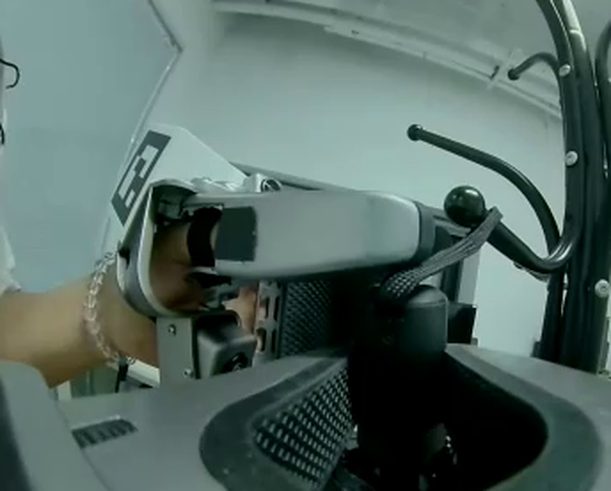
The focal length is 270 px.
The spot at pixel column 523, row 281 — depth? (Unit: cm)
150.4 cm

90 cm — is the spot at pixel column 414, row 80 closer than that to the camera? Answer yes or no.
No

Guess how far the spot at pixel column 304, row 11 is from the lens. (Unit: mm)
1489 mm

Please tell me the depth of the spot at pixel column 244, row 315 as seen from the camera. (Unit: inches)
6.8 in

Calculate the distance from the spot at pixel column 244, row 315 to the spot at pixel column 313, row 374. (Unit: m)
0.092 m

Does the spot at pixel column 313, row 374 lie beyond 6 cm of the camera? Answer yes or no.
Yes

